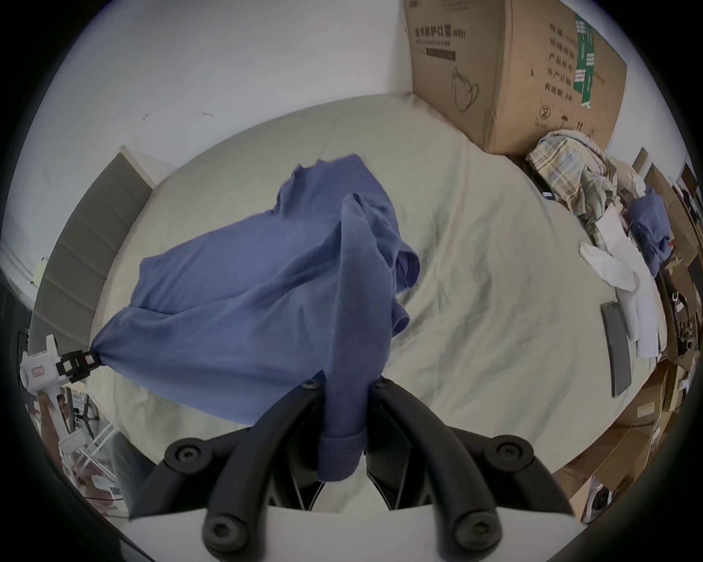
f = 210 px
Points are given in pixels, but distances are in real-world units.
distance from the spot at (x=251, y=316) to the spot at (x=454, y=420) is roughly 267 millimeters
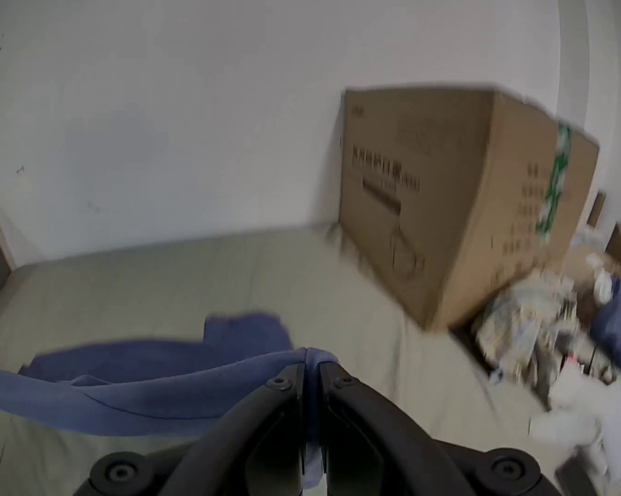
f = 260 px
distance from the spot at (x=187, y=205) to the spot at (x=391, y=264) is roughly 676 millimeters
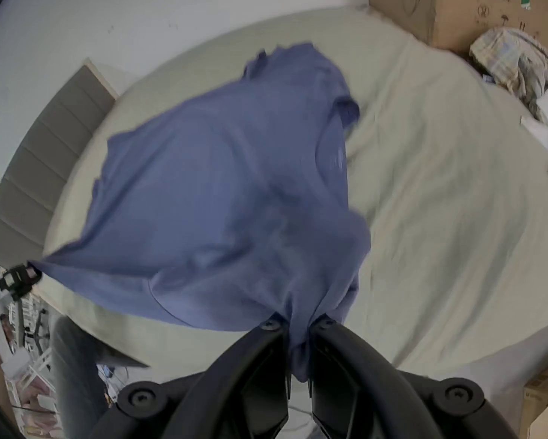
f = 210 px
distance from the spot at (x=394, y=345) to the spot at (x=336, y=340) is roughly 129 millimeters
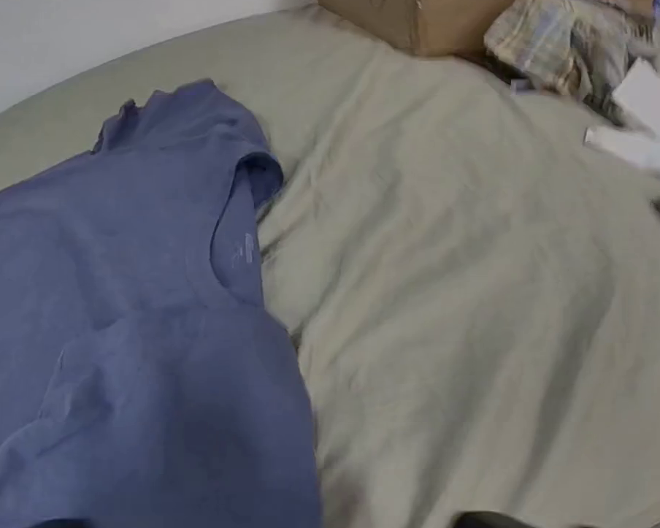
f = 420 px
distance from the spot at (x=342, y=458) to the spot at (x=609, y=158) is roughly 392 millimeters
